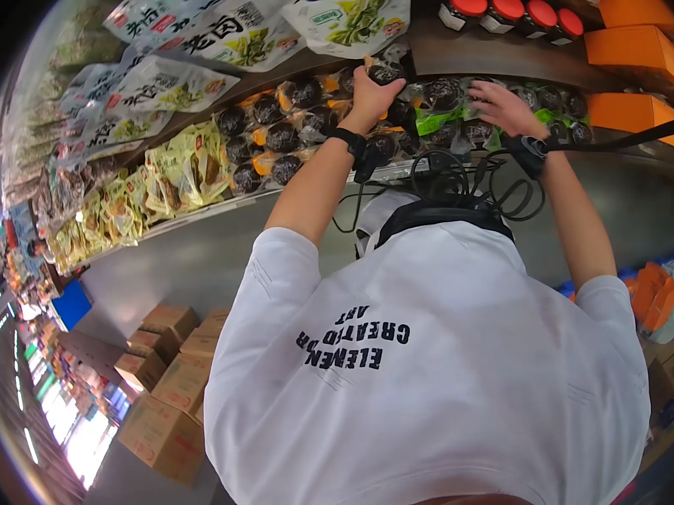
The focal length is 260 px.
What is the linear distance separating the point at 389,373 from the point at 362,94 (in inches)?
16.68

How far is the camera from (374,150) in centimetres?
41.8

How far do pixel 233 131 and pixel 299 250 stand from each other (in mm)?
482

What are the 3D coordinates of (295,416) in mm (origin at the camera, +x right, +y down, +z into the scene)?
(-30, 111, 149)

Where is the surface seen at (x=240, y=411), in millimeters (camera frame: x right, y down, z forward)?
(-72, 113, 152)

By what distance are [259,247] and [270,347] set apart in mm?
136

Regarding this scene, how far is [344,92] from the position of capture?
513mm

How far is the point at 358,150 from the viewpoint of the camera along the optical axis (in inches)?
15.04

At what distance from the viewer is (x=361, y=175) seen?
16.24 inches

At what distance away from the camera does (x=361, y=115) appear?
37.2 centimetres

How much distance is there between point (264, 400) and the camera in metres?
0.16

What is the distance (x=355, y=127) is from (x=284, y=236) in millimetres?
209

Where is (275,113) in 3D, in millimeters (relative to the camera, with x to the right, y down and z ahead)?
(-153, -331, 544)

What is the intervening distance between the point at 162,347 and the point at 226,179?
1.71 meters

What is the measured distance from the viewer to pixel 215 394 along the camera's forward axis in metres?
0.17

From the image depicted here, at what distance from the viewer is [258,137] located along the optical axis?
0.58 metres

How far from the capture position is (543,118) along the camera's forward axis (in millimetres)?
434
